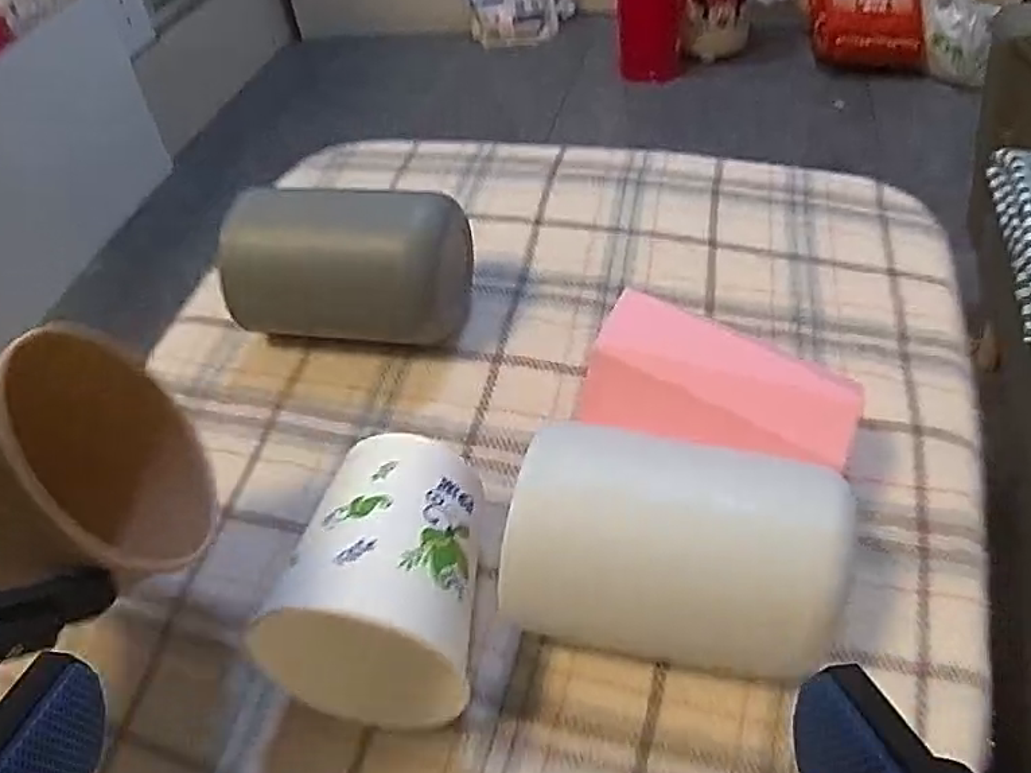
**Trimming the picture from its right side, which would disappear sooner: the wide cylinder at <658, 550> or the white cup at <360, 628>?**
the wide cylinder

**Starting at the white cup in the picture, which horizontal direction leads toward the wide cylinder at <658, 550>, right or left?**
right

